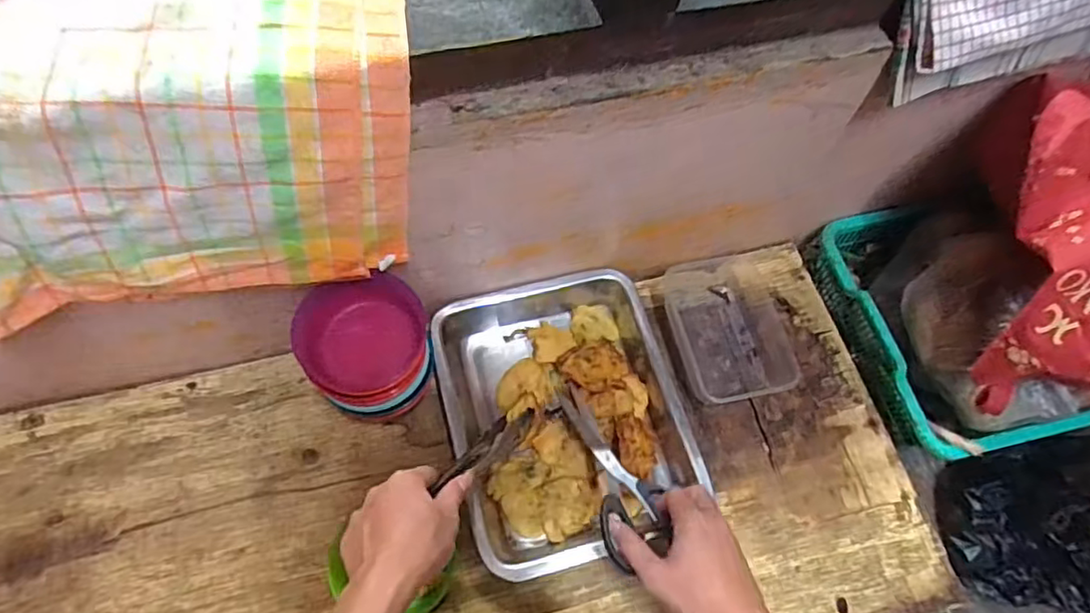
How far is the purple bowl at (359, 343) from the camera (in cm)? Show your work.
Opposite edges: (291, 335), (427, 335)
Real span ≈ 13.2 cm
Span in pixels = 427 - 291 = 136 px
Focal length ≈ 620 px
Depth = focal length × real span / span in pixels = 620 × 13.2 / 136 = 60.2 cm
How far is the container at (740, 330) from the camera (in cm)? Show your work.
Opposite edges: (709, 258), (752, 398)
Real span ≈ 17.4 cm
Span in pixels = √((752 - 709)² + (398 - 258)²) = 146 px
Depth = focal length × real span / span in pixels = 620 × 17.4 / 146 = 73.9 cm
